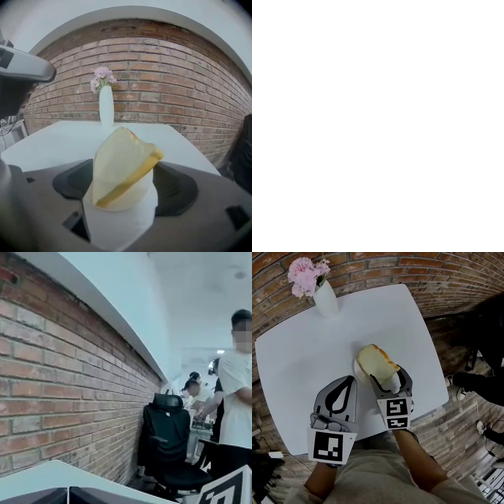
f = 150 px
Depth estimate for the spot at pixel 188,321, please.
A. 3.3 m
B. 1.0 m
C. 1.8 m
A. 3.3 m

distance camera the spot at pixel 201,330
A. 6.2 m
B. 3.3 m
B. 3.3 m

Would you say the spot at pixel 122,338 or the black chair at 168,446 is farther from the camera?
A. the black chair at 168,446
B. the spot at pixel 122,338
A. the black chair at 168,446

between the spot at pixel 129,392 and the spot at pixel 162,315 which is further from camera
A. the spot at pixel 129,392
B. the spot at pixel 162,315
B. the spot at pixel 162,315

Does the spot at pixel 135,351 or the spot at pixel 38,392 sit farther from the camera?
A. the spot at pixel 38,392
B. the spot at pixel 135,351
B. the spot at pixel 135,351

